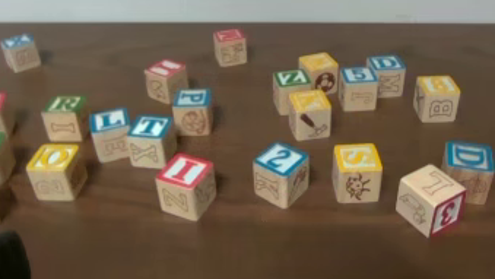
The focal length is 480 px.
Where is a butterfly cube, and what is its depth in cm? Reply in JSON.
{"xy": [282, 162], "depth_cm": 32.9}
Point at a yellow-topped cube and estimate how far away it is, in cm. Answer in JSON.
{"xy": [357, 167], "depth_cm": 32.2}
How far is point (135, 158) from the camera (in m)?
0.37
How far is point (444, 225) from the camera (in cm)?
30.8
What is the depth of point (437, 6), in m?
0.59
